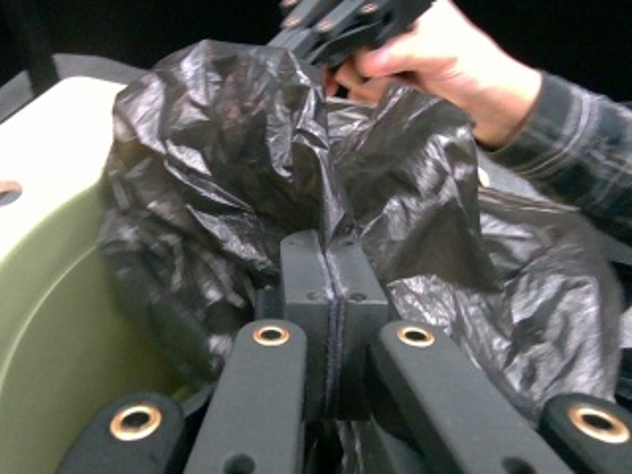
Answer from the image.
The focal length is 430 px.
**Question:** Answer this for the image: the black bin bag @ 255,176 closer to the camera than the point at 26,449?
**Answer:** yes

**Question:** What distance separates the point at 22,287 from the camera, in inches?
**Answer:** 6.2 inches

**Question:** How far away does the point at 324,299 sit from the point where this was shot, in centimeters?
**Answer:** 8.2 centimeters

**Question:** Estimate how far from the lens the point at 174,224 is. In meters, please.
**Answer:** 0.131 meters

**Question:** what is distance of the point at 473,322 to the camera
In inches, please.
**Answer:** 4.7 inches

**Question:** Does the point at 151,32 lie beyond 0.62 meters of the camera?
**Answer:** yes

